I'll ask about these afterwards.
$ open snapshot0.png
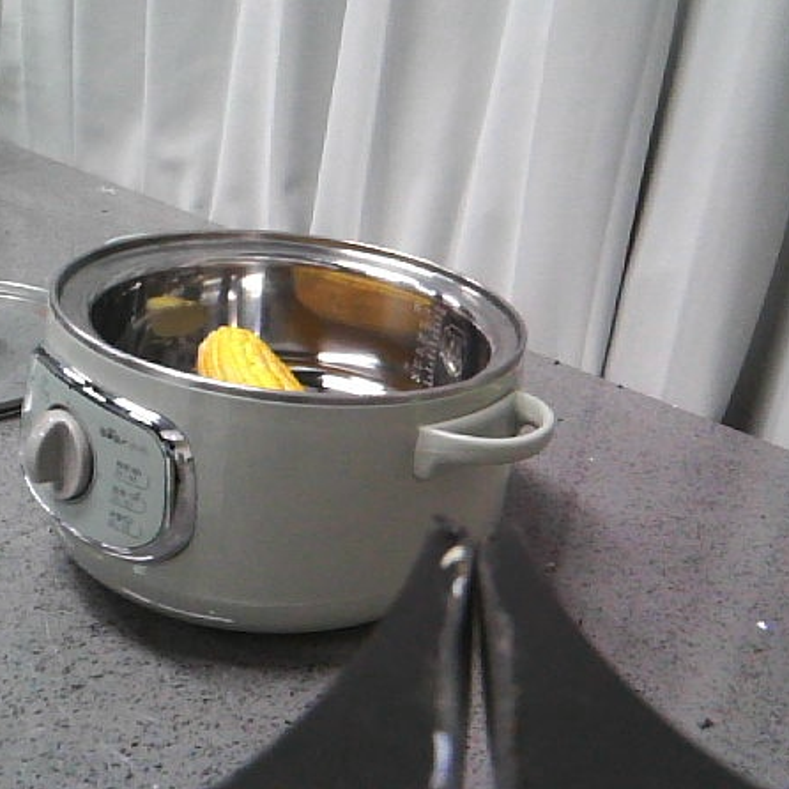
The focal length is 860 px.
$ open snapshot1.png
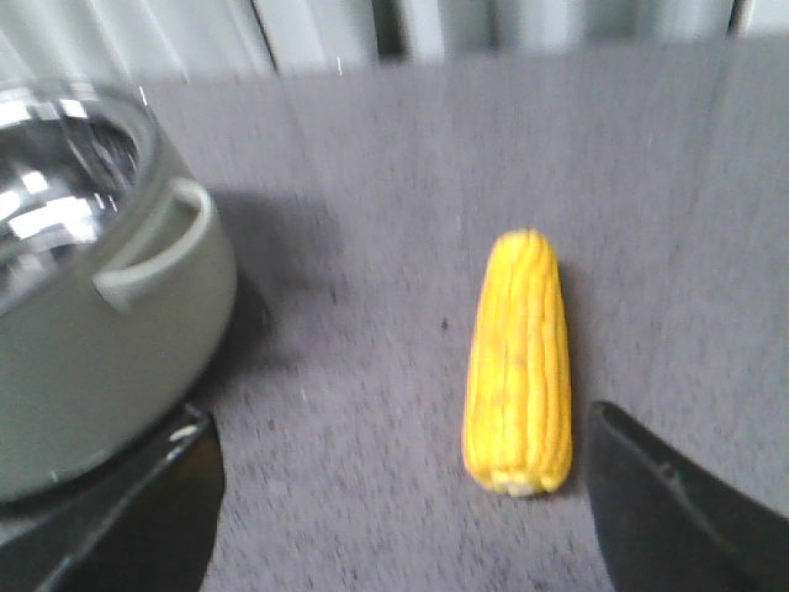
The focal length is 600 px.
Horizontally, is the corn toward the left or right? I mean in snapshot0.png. Left.
